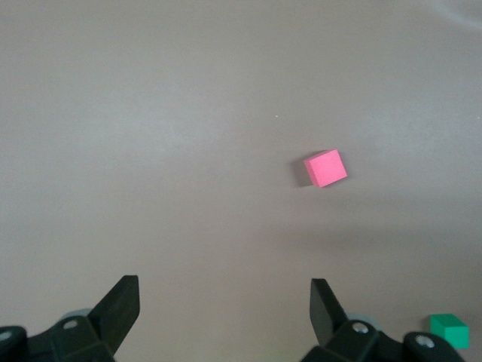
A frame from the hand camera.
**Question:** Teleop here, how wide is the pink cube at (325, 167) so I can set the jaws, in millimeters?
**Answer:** 66 mm.

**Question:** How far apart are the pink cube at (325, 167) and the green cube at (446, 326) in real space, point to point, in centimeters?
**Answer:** 43.7 cm.

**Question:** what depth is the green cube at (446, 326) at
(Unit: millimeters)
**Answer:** 625 mm.

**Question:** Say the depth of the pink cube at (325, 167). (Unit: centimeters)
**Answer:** 58.5 cm.

